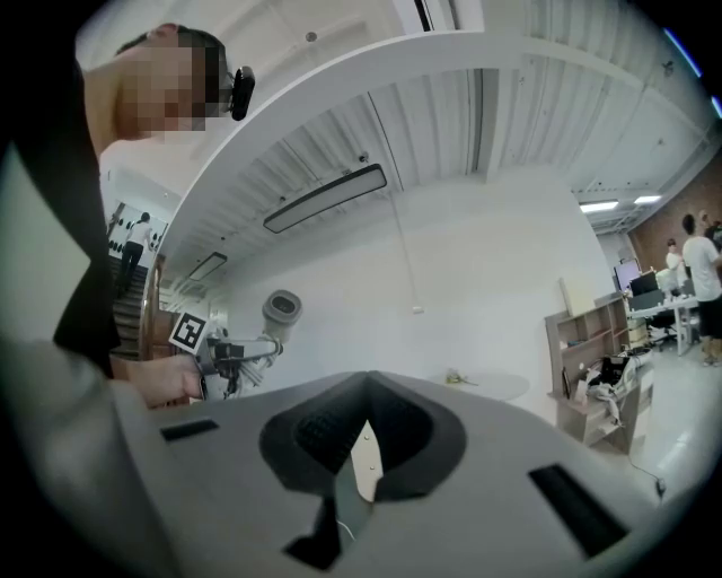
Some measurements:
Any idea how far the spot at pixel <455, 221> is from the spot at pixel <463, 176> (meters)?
0.63
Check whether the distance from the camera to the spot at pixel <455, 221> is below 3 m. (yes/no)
yes
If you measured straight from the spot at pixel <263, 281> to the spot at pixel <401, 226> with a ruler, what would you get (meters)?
1.99
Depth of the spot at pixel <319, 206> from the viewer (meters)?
1.35
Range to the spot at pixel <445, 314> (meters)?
1.29
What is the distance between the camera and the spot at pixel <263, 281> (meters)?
2.23
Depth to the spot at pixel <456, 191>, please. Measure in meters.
1.50
